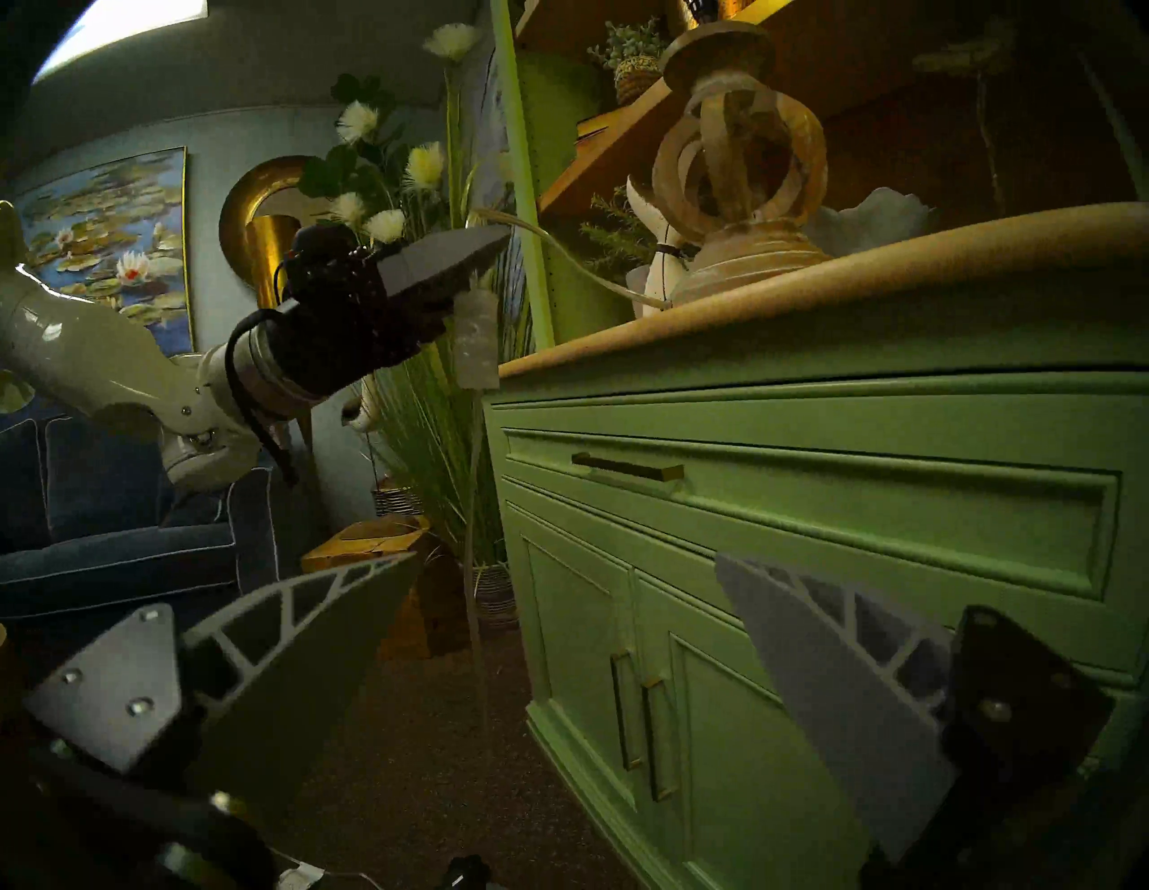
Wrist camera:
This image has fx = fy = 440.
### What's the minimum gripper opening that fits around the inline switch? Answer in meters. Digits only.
0.028

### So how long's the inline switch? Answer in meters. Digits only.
0.071

